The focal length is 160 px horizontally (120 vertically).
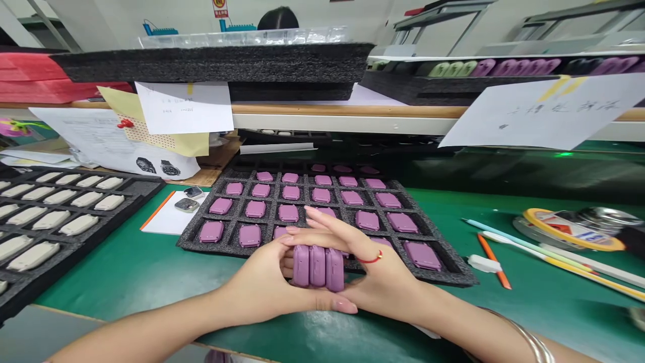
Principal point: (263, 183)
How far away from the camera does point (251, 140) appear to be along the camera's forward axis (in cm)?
64.7

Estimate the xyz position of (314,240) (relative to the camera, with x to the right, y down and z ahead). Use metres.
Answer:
(0.050, 0.074, 0.158)

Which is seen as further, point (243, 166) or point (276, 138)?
point (276, 138)

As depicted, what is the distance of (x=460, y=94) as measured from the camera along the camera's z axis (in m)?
0.20

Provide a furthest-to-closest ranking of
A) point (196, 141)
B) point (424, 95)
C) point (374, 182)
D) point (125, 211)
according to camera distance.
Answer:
1. point (374, 182)
2. point (125, 211)
3. point (196, 141)
4. point (424, 95)

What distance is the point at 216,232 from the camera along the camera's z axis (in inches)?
11.15

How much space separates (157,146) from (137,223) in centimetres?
21.7

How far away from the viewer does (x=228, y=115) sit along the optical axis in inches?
10.14

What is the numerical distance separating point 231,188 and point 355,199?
275 millimetres

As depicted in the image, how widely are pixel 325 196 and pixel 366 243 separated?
0.764 feet

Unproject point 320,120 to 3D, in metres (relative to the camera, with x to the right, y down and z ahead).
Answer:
(0.089, -0.131, 0.254)

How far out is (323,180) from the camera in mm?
402

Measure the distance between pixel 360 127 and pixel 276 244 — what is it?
0.841 feet

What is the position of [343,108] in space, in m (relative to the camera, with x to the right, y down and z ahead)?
(0.117, -0.146, 0.237)

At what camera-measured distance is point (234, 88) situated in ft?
0.84

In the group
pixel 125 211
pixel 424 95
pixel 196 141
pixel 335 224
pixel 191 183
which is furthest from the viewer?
pixel 191 183

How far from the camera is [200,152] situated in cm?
32.5

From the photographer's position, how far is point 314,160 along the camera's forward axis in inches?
19.31

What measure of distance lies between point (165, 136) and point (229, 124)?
152mm

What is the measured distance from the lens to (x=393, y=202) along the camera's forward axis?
1.105 ft

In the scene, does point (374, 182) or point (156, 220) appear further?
point (374, 182)

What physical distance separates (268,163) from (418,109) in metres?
0.33
